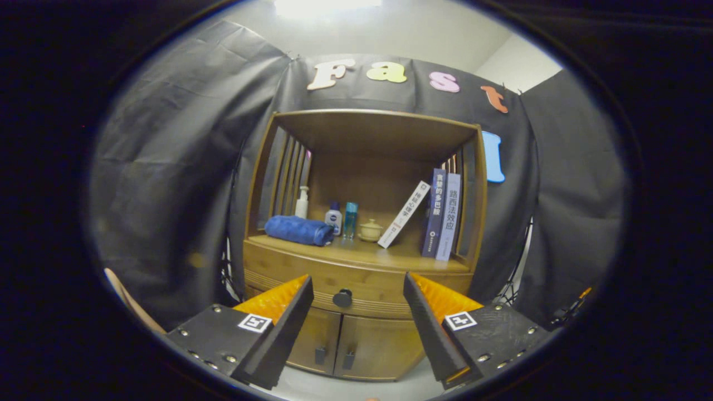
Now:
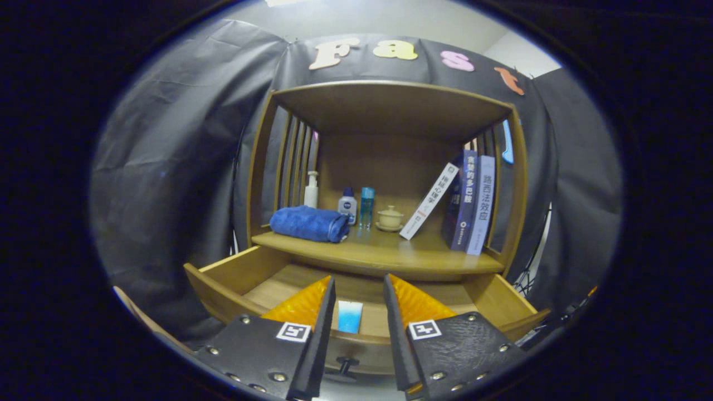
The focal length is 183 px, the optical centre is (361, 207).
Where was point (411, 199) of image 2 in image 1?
[390, 214]
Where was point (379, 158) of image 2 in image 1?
[363, 176]
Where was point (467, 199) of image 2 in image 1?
[435, 212]
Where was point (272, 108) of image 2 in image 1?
[273, 128]
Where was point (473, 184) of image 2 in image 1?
[441, 198]
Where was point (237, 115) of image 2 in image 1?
[239, 129]
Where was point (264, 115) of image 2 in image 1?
[266, 134]
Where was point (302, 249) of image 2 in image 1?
[291, 249]
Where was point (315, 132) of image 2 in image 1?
[308, 151]
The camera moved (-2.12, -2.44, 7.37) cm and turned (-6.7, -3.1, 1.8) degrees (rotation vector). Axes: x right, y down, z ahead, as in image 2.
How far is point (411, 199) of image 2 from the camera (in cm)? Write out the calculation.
Match in image 1: (390, 214)
Lens distortion: small
Corrected for the turn = (390, 214) rotated by (6.7, 3.1, -1.8) degrees = (400, 191)
Disparity in x = 400 − 411 = -11 px
Pixels from centre = 400 − 361 = 39 px
Depth = (focal length × move right − pixels from centre × move ahead) ÷ disparity = (183 × (-2.12) − 39 × 7.37) ÷ (-11) = (-387.96 − 287.43) ÷ (-11) = -675.39 ÷ (-11) = 61.4 cm
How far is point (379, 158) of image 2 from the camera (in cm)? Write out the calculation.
Match in image 1: (363, 176)
Lens distortion: too large to triangulate
Estimated depth ≈ 63.1 cm
